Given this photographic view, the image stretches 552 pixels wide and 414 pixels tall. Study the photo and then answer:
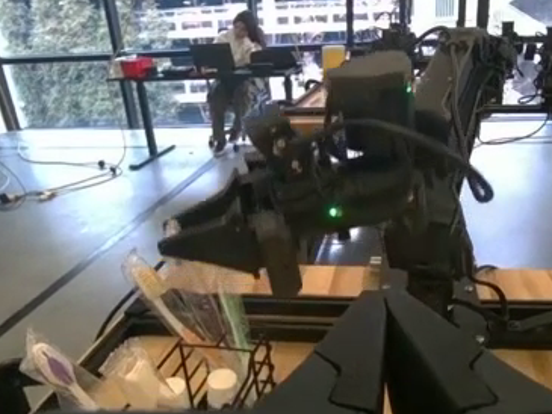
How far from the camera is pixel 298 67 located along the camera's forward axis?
3.732 metres

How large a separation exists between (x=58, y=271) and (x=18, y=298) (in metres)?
0.259

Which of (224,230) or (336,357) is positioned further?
(224,230)

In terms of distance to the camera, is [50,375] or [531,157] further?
[531,157]

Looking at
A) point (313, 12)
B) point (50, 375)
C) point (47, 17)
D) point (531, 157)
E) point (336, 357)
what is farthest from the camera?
point (47, 17)

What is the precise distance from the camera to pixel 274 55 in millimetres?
3781

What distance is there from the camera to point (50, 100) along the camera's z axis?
16.456 ft

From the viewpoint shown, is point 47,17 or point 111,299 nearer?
point 111,299

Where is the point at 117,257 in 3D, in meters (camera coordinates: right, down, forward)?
(-0.863, 0.283, 2.835)

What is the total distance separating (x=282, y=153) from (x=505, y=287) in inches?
16.75

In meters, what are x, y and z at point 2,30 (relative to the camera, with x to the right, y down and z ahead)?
(-2.480, -1.611, 4.891)

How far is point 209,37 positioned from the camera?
14.355 feet

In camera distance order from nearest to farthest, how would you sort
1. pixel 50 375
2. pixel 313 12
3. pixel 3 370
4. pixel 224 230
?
pixel 50 375 → pixel 224 230 → pixel 3 370 → pixel 313 12

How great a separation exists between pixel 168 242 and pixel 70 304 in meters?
2.246

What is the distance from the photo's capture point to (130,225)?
324.1cm

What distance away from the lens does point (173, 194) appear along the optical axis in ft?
12.185

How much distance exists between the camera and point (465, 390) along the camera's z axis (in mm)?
59

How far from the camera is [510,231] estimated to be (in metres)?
2.583

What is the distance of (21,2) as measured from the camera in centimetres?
473.7

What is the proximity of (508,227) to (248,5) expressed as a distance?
2858 mm

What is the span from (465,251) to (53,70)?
16.706 feet

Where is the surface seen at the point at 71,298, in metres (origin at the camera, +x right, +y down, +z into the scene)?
(-0.966, 0.442, 2.475)

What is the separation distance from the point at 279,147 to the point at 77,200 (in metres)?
3.744
